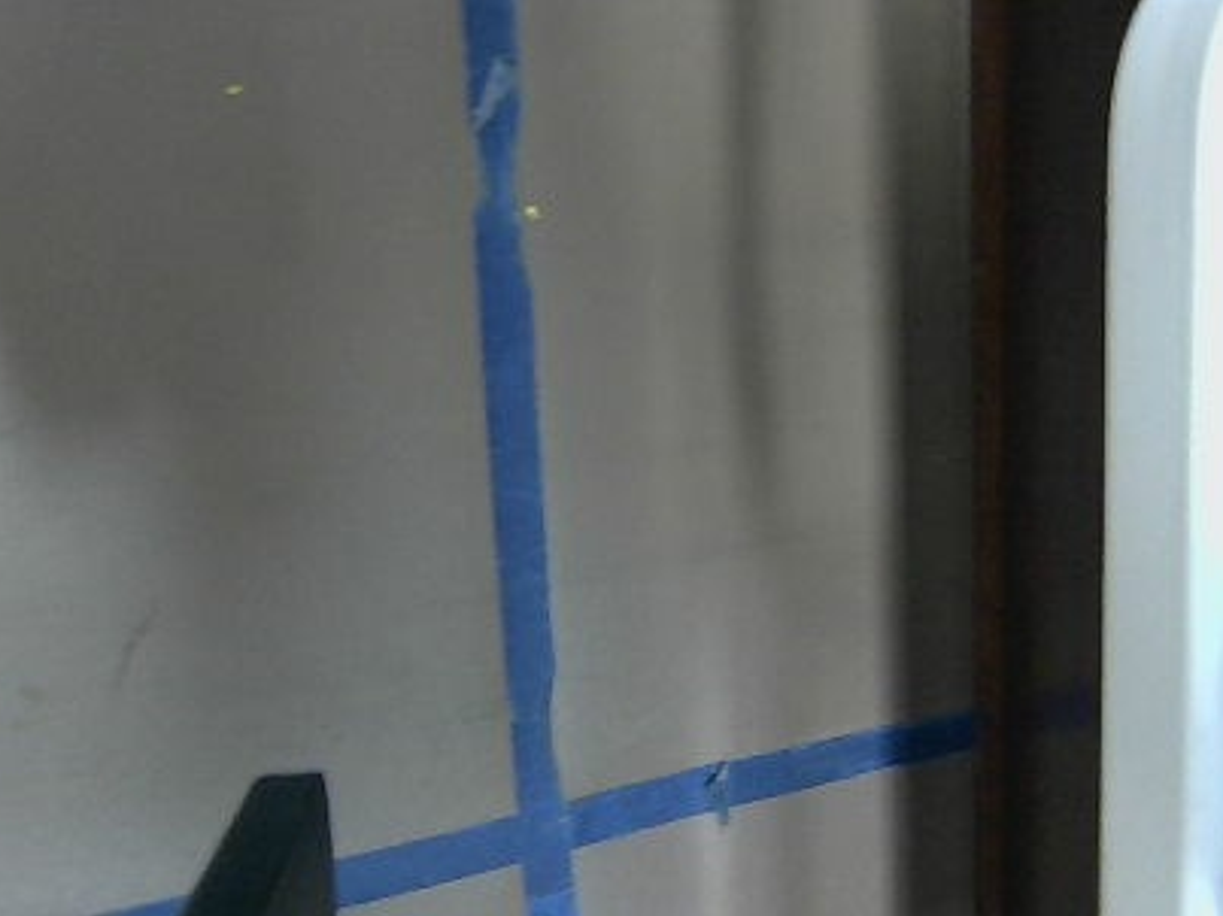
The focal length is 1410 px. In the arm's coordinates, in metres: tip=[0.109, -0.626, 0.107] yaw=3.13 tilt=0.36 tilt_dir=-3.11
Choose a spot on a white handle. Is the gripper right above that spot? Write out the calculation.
White handle: at (1215, 31)
Spot straight below the gripper: (495, 544)
Error right in the image ≈ 0.034 m
Error up in the image ≈ 0.083 m
Image right, in the arm's axes = (cos(yaw), sin(yaw)) = (cos(3.13), sin(3.13)) = (-1.000, 0.012)
Image up, in the arm's axes = (-sin(yaw), cos(yaw)) = (-0.012, -1.000)
Move = error right × image right + error up × image up = 0.034 × (-1.000, 0.012) + 0.083 × (-0.012, -1.000) = (-0.035, -0.083) m
Goal = tip + move = (0.109, -0.626) + (-0.035, -0.083) = (0.074, -0.709) m
Distance to move = √((-0.035)² + (-0.083)²) = 0.090 m
Lined up (within 0.02 m)? 0.090 ≥ 0.02, so no
